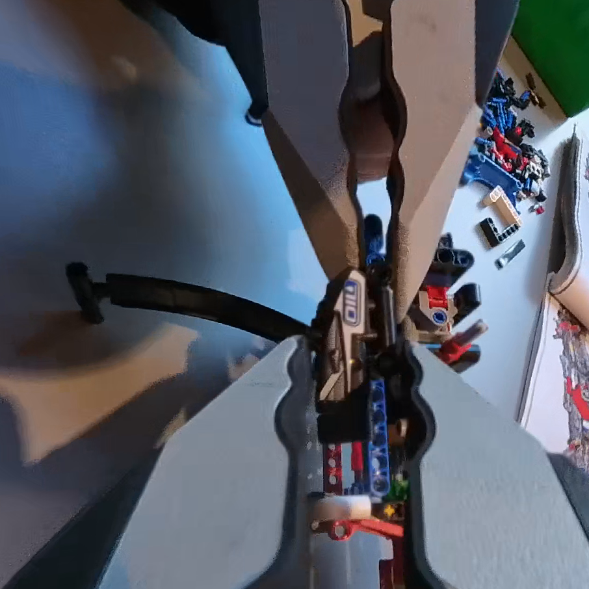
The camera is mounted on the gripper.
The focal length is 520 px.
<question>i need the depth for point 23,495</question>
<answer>190 mm from the camera.</answer>
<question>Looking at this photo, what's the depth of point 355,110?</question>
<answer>I'd estimate 217 mm.</answer>
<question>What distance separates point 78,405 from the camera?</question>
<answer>Depth: 214 mm.</answer>
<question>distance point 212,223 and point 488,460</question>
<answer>Around 221 mm, point to point.</answer>
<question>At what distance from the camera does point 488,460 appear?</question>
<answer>That's 85 mm.</answer>
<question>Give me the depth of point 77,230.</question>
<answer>Roughly 245 mm.</answer>
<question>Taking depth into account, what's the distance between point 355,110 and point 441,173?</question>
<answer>Somewhere around 76 mm.</answer>
